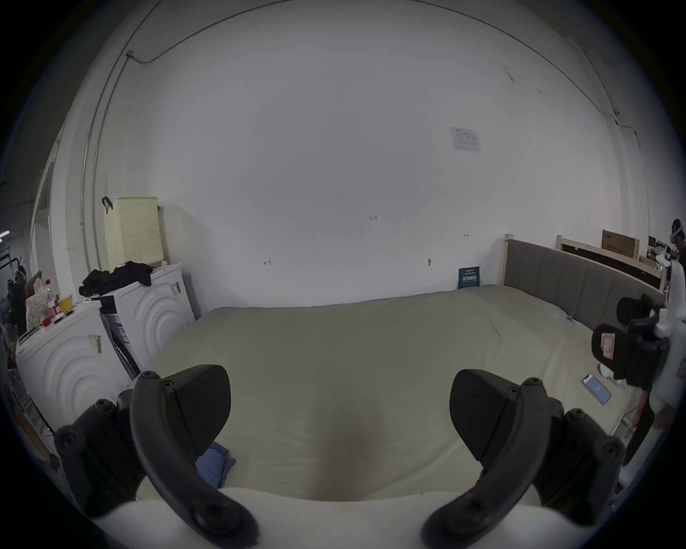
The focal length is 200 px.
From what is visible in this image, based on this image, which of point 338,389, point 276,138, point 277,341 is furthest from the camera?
point 276,138

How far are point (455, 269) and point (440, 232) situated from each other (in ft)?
0.865

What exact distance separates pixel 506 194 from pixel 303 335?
1.550 meters

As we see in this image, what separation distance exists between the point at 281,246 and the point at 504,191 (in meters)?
1.522

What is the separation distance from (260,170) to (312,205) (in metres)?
0.378

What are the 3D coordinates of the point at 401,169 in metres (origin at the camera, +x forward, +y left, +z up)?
(1.015, -0.328, 0.599)

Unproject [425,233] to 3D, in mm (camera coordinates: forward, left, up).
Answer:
(1116, -483, 244)

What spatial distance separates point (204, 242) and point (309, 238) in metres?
0.713

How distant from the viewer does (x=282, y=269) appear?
1163 mm

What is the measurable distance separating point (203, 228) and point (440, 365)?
1.440 m

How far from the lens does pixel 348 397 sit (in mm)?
490

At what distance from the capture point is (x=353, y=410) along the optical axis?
44.6cm

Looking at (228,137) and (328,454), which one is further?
(228,137)

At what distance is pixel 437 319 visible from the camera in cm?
83.8

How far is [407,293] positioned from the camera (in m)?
1.211

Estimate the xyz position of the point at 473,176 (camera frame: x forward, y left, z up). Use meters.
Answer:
(1.014, -0.822, 0.624)

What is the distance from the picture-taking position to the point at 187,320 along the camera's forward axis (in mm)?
1032

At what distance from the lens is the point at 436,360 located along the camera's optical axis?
58.9cm

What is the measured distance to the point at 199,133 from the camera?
0.903 m

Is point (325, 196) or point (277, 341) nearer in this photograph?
point (277, 341)

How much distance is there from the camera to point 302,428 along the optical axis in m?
0.396

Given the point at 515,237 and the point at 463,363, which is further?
the point at 515,237

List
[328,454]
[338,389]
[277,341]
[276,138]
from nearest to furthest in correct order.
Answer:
1. [328,454]
2. [338,389]
3. [277,341]
4. [276,138]
